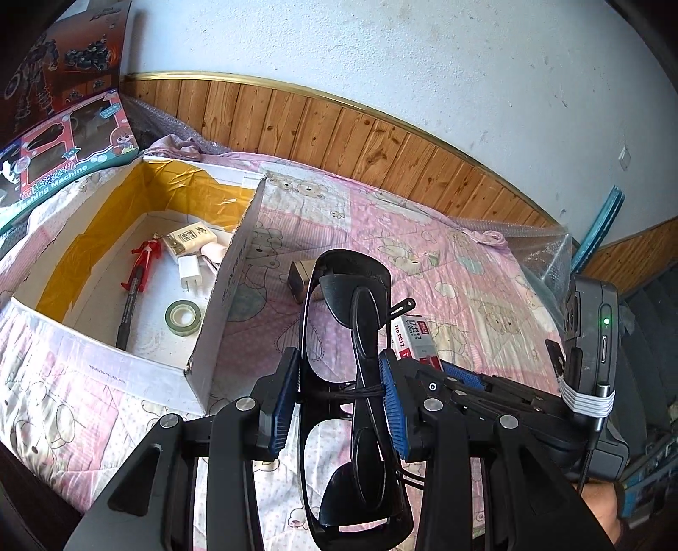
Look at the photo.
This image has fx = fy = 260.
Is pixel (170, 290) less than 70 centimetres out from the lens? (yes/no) yes
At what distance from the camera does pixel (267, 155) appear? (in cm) The depth is 63.0 centimetres.
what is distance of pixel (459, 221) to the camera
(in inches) 30.6 inches from the camera.
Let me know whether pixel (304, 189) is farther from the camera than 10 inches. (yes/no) yes
